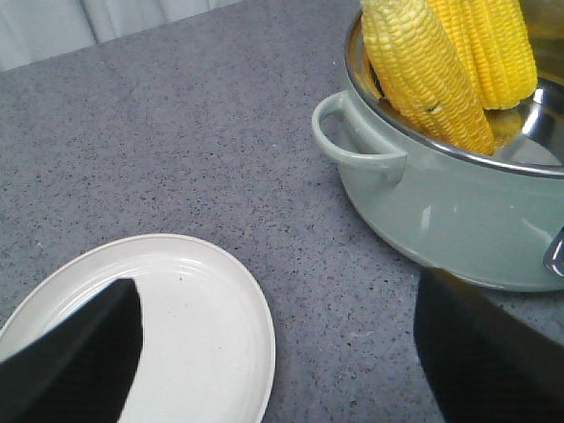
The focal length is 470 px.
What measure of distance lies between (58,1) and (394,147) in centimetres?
50.2

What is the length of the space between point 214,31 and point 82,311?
0.592 meters

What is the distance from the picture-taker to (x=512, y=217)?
0.275 m

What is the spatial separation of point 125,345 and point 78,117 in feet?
1.622

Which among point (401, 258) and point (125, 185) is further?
point (125, 185)

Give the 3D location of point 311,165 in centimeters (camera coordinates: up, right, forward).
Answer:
(4.4, 2.8, 45.7)

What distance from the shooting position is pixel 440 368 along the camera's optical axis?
0.108m

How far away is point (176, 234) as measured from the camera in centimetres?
41.9

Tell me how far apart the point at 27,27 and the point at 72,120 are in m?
0.158

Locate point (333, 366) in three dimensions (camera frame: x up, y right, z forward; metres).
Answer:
(-0.107, 0.035, 0.336)

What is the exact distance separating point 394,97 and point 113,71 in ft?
1.388

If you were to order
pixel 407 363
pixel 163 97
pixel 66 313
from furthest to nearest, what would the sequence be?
pixel 163 97
pixel 66 313
pixel 407 363

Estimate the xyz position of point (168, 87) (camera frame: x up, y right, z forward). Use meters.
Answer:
(0.147, -0.135, 0.559)

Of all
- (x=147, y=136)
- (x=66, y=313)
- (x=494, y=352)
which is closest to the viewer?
(x=494, y=352)

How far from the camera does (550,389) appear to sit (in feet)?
0.227

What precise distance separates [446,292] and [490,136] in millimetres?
263

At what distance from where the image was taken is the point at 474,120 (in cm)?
30.7

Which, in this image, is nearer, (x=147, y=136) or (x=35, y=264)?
(x=35, y=264)

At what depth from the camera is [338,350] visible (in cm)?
34.3

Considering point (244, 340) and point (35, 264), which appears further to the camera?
point (35, 264)

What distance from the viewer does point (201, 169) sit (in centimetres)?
46.8

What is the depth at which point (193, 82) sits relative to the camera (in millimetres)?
560

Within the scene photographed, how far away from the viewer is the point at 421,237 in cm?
32.3
